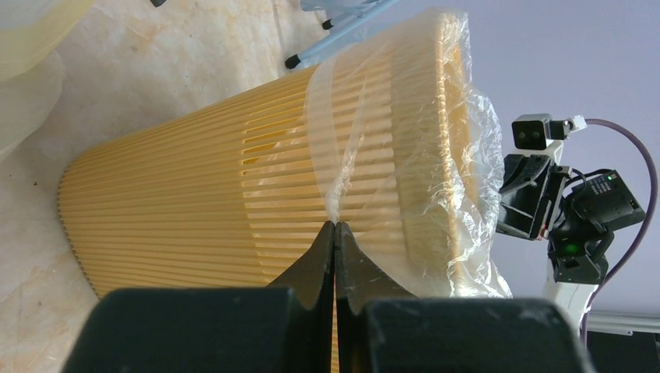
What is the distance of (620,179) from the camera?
15.81 inches

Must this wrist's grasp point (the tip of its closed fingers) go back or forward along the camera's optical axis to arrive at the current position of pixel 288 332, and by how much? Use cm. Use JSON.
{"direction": "back", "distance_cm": 11.7}

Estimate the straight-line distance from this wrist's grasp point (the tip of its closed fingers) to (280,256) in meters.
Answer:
0.039

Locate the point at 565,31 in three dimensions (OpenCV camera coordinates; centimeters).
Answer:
(47.9, -32.4, 69.2)

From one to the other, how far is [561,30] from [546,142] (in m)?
0.437

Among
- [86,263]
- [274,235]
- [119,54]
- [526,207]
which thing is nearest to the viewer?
[274,235]

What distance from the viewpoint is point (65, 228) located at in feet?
0.872

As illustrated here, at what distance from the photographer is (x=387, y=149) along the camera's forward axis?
14.2cm

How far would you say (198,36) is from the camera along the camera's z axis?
0.421 metres

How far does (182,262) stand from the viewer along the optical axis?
207mm

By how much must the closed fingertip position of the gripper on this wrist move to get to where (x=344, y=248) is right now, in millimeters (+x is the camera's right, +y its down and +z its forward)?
(3, 1, -37)

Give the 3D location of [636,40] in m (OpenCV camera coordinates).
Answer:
(0.587, -0.285, 0.650)

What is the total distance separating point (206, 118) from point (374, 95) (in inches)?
4.17

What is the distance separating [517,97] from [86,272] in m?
0.838

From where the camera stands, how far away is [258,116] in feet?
0.577

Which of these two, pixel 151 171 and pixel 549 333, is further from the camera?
pixel 151 171

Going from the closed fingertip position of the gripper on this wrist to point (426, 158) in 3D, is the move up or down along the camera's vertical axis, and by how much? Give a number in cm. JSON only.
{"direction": "up", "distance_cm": 3.1}

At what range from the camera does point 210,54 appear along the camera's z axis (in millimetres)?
438

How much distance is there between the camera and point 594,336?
866 mm

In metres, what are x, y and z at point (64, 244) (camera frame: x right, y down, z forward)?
(-0.219, 0.047, 0.269)

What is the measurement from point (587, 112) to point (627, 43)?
5.50 inches

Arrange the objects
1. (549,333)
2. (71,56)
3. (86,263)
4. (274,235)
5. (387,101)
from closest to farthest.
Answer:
(549,333)
(387,101)
(274,235)
(86,263)
(71,56)

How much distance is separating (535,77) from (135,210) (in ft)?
2.677

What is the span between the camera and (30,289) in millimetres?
247

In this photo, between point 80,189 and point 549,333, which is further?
point 80,189

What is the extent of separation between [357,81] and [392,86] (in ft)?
0.058

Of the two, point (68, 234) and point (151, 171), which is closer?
point (151, 171)
